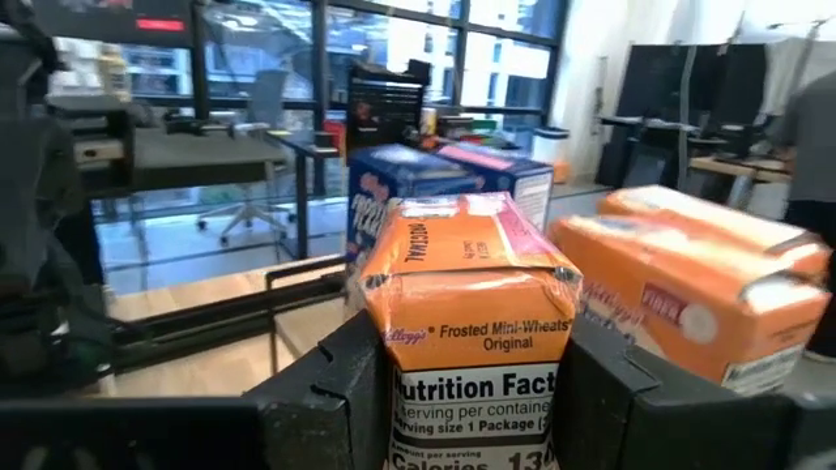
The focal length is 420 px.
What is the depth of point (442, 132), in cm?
282.8
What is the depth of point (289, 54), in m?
3.371
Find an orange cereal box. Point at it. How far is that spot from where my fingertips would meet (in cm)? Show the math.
Where the fingertips would meet: at (467, 307), depth ≈ 10.9 cm
Orange cereal box: at (472, 285), depth ≈ 7.6 cm
Forward = object depth − fingertip depth = 7.6 − 10.9 = -3.3 cm
Right of the fingertips ≈ -0.2 cm
Down from the fingertips ≈ -0.9 cm
Total distance = √(forward² + right² + down²) = √((-3.3)² + (-0.2)² + (-0.9)²) = 3.4 cm
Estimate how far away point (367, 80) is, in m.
2.079
